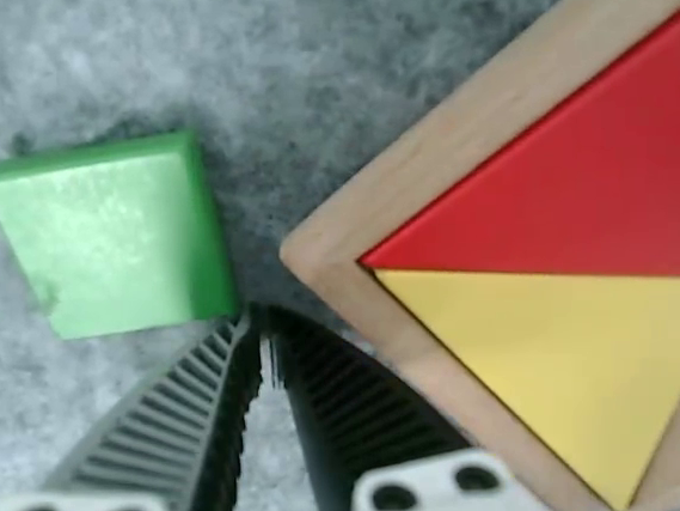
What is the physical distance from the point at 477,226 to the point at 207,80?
57 mm

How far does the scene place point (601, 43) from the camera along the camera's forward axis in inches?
3.35

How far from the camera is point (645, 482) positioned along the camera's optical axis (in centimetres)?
14.6

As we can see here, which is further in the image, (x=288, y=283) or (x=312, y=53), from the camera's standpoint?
(x=288, y=283)

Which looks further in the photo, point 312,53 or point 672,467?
point 672,467

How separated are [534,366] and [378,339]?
3.6 cm

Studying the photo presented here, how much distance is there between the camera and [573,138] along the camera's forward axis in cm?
9.4

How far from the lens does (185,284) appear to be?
115mm

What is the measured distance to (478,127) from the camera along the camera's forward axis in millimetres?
92

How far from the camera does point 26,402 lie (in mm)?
138

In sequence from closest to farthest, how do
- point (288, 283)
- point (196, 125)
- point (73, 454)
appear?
point (73, 454)
point (196, 125)
point (288, 283)

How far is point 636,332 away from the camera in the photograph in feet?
0.38

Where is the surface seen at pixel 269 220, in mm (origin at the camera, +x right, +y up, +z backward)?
(-15, 7, -114)

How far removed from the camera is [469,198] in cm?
9.8

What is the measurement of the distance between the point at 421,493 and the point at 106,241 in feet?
0.25

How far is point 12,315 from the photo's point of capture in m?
0.12

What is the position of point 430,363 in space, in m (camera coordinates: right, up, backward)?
(0.020, -0.023, -0.118)

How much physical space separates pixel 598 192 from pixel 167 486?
87 millimetres

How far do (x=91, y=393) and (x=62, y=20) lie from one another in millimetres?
90

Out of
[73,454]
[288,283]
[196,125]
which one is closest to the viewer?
[73,454]

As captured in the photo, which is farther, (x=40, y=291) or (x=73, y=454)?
(x=40, y=291)

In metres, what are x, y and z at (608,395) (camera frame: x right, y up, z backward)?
(0.061, -0.032, -0.126)
